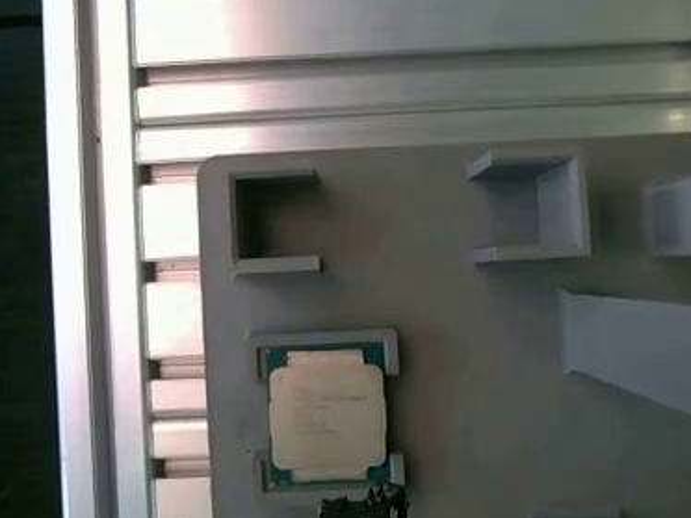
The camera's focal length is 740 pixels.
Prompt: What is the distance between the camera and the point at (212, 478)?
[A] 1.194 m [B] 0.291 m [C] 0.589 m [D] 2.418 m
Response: [B] 0.291 m

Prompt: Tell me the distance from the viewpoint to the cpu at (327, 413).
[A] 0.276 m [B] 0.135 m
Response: [A] 0.276 m

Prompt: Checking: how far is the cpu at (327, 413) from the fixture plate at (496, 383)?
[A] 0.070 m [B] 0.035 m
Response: [A] 0.070 m

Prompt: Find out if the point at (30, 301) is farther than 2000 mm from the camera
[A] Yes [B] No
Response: [B] No

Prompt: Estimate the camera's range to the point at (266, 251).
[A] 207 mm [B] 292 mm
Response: [B] 292 mm

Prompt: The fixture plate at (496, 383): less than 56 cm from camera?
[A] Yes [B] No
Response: [A] Yes

